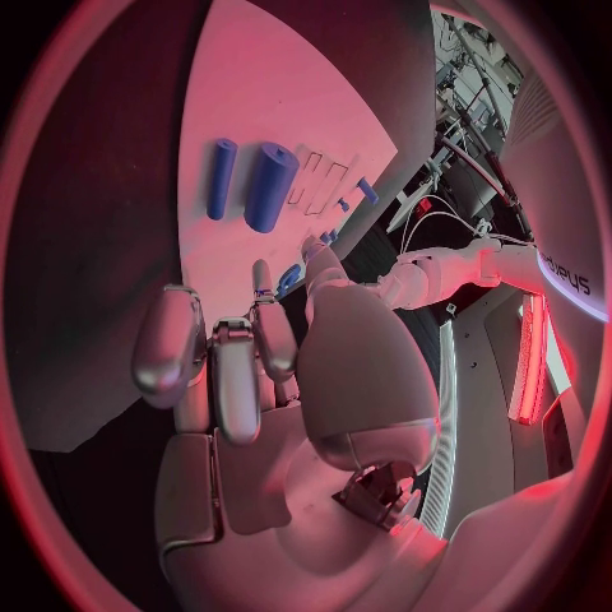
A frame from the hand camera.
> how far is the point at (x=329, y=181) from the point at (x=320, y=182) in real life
1.4 centimetres
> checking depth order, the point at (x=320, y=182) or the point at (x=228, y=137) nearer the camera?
the point at (x=228, y=137)
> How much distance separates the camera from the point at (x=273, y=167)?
10.9 centimetres
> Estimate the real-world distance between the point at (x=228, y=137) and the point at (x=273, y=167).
3.7 centimetres
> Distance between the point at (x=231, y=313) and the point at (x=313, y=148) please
27.7 centimetres
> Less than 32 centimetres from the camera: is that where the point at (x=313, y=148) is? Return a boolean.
true
